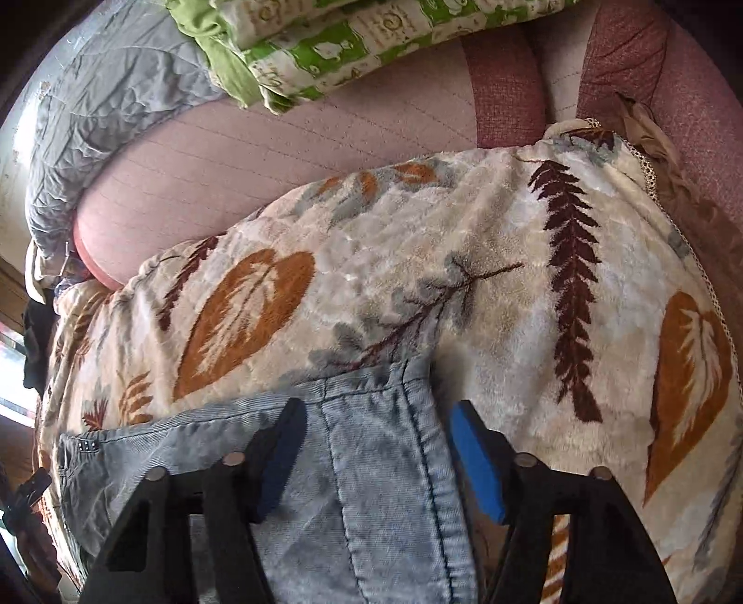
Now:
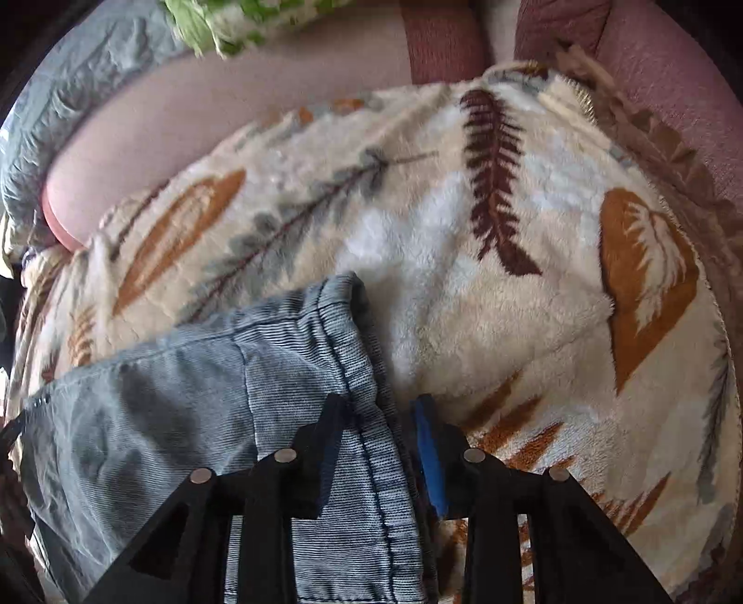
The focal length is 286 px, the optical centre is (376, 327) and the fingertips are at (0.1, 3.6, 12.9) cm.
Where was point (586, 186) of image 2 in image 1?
[651, 298]
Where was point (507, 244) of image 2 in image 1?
[581, 386]
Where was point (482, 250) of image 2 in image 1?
[561, 392]
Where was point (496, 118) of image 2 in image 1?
[572, 210]
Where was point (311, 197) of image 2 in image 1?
[398, 315]
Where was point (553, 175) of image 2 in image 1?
[625, 289]
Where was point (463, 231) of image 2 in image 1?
[548, 369]
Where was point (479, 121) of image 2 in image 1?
[557, 216]
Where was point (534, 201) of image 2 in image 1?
[608, 328]
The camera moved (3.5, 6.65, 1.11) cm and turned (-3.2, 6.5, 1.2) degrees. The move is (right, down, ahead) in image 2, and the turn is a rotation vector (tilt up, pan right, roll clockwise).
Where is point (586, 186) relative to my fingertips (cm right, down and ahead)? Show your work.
In image 1: (651, 298)
Lens distortion: too large to triangulate
Depth by eye ≈ 14.2 cm
Right of the camera ≈ 14.8 cm
Down from the camera ≈ -9.9 cm
Offset = (right, down, depth) - fingertips = (14.8, -9.9, 14.2) - (0.1, 3.6, 12.9) = (14.7, -13.5, 1.3) cm
Would closing now pinch that exact spot? no
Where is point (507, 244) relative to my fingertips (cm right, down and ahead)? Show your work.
In image 1: (581, 386)
Lens distortion: too large to triangulate
Depth by eye ≈ 13.6 cm
Right of the camera ≈ 7.0 cm
Down from the camera ≈ -4.4 cm
Offset = (right, down, depth) - fingertips = (7.0, -4.4, 13.6) - (0.1, 3.6, 12.9) = (6.9, -8.0, 0.7) cm
Would closing now pinch that exact spot? no
